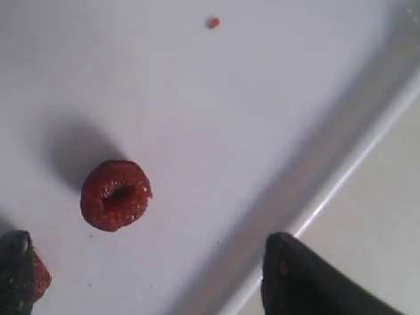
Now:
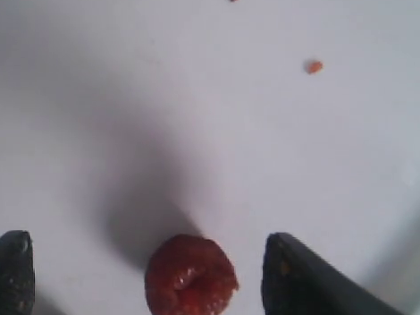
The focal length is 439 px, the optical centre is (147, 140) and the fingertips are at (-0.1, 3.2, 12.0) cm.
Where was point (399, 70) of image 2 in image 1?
[282, 24]
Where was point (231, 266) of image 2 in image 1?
[147, 180]
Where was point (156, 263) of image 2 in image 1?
[89, 182]
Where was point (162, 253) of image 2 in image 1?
[93, 175]
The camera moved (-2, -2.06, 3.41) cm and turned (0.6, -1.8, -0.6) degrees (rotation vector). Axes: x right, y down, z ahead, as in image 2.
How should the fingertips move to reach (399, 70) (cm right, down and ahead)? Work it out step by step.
In image 1: (282, 24)
Lens distortion: small
Corrected for the turn = (282, 24) rotated by (-0.6, 1.8, 0.6) degrees = (298, 29)
Shift in x = 298 - 399 = -101 px
Pixels from centre = 298 - 147 = 151 px
Depth = (focal length · move right - pixels from centre · move ahead) / shift = (439 · (-2) - 151 · 3.41) / (-101) = (-878 - 514.91) / (-101) = -1392.91 / (-101) = 13.8 cm
Right of the camera = (x - centre x) · depth / focal length = (399 - 147) · 13.8 / 439 = 7.9 cm
Down from the camera = (y - centre y) · depth / focal length = (70 - 140) · 13.8 / 439 = -2.2 cm
From the fingertips = (right, down, depth) - fingertips = (7.9, -2.2, 13.8) - (-0.1, 3.2, 12.0) = (8.0, -5.4, 1.8) cm
If I closed now, would that point be between the fingertips? no
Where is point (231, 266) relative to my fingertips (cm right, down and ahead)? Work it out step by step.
In image 1: (147, 180)
Lens distortion: small
Corrected for the turn = (147, 180) rotated by (-0.6, 1.8, 0.6) degrees = (160, 185)
Shift in y = 185 - 266 = -81 px
Pixels from centre = 185 - 140 = 45 px
Depth = (focal length · move down - pixels from centre · move ahead) / shift = (439 · (-2.06) - 45 · 3.41) / (-81) = (-904.34 - 153.45) / (-81) = -1057.79 / (-81) = 13.1 cm
Right of the camera = (x - centre x) · depth / focal length = (231 - 147) · 13.1 / 439 = 2.5 cm
Down from the camera = (y - centre y) · depth / focal length = (266 - 140) · 13.1 / 439 = 3.8 cm
From the fingertips = (right, down, depth) - fingertips = (2.5, 3.8, 13.1) - (-0.1, 3.2, 12.0) = (2.6, 0.6, 1.1) cm
If I closed now, would that point be between the fingertips? maybe
